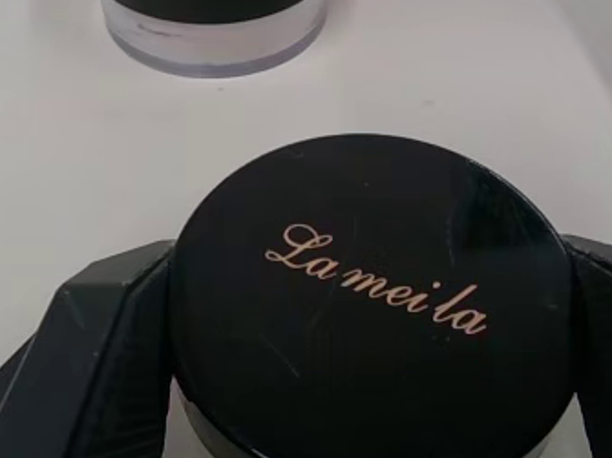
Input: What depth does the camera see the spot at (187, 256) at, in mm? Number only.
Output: 87
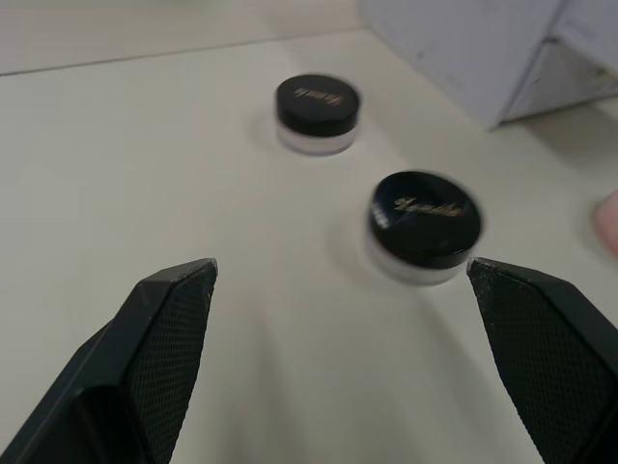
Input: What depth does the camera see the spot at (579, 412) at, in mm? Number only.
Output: 62
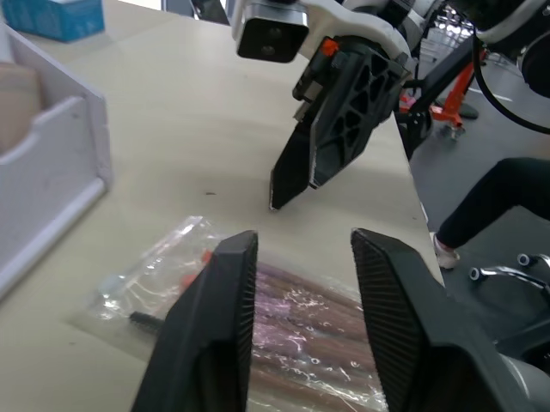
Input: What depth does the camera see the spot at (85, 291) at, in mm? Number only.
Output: 168
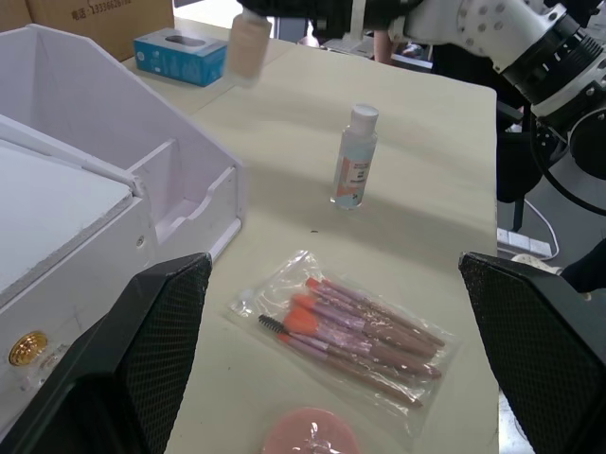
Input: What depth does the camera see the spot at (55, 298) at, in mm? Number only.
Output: 157
